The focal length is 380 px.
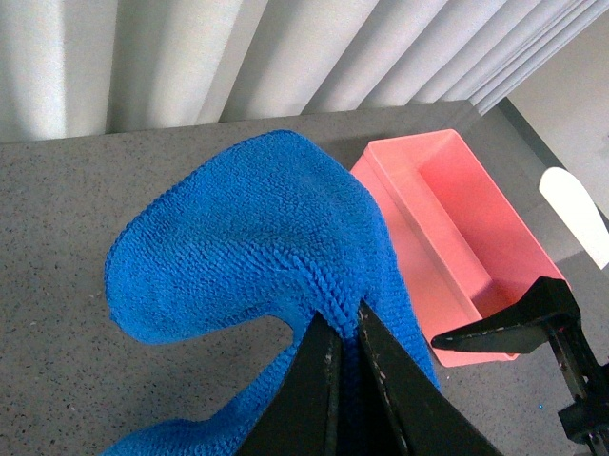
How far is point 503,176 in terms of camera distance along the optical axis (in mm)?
901

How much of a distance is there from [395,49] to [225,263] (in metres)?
0.598

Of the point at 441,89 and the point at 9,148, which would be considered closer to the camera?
the point at 9,148

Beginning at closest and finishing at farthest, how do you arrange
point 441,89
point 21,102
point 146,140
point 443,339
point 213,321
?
1. point 213,321
2. point 443,339
3. point 21,102
4. point 146,140
5. point 441,89

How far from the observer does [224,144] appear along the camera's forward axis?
0.540 m

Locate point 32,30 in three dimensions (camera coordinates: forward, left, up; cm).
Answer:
(31.8, 22.9, 17.2)

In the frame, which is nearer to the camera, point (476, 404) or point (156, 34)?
point (156, 34)

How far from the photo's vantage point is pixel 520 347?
0.281 m

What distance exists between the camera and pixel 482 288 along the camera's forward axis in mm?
613

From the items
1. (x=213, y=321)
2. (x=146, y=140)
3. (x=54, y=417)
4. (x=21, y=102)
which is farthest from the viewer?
(x=146, y=140)

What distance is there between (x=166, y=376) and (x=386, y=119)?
63.9 centimetres

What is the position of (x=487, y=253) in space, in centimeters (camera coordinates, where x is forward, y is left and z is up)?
(62.9, -30.5, -3.2)

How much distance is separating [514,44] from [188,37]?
0.707m

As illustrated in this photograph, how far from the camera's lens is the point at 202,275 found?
0.120m

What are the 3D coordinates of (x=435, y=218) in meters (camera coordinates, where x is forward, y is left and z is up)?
(0.658, -0.227, 0.026)

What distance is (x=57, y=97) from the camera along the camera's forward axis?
0.374 m

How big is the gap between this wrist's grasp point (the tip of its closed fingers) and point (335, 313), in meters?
0.016

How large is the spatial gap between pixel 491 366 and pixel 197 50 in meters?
0.572

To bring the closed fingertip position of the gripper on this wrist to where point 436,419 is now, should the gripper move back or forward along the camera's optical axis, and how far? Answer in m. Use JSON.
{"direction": "back", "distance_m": 0.041}

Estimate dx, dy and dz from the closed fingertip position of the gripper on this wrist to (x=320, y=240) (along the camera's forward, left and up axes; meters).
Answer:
(0.000, 0.005, 0.020)

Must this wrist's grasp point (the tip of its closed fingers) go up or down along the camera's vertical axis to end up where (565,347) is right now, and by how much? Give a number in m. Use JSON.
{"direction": "down", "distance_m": 0.057}

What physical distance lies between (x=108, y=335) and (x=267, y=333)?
0.515ft

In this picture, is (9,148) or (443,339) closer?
(443,339)

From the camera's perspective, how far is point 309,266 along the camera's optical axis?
9.3 cm

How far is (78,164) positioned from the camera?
419mm

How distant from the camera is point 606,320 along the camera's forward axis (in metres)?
0.769

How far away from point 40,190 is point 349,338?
16.36 inches
